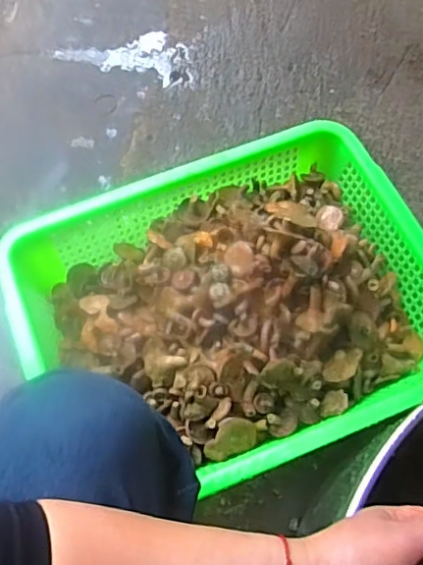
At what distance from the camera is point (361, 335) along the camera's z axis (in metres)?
0.729

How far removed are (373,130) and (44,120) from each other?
1.815 feet

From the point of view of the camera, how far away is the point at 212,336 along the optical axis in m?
0.700

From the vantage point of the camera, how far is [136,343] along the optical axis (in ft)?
2.427

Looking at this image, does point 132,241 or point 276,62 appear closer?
point 132,241

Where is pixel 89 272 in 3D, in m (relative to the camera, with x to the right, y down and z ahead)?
(-0.164, -0.013, 0.793)

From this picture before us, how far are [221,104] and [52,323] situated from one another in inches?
19.04

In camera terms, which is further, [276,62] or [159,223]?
[276,62]

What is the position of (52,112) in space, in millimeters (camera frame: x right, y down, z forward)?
(-270, -288, 1006)

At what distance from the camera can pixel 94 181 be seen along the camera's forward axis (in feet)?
3.056

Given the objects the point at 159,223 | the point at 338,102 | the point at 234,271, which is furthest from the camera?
the point at 338,102

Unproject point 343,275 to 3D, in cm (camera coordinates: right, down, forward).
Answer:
(16.4, -0.8, 72.3)

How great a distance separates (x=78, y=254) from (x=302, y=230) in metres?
0.305

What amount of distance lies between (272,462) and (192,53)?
0.744 meters

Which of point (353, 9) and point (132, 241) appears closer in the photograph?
point (132, 241)

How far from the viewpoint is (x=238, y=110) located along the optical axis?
3.267 ft

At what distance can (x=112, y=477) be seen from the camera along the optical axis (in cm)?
37.6

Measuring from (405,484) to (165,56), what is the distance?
799 mm

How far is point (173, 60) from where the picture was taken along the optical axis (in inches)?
41.02

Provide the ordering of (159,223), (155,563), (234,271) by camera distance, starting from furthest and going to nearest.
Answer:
(159,223) > (234,271) > (155,563)

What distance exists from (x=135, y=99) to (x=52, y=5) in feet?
0.953

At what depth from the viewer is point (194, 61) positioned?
104.0 centimetres

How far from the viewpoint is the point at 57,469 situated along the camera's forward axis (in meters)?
0.367
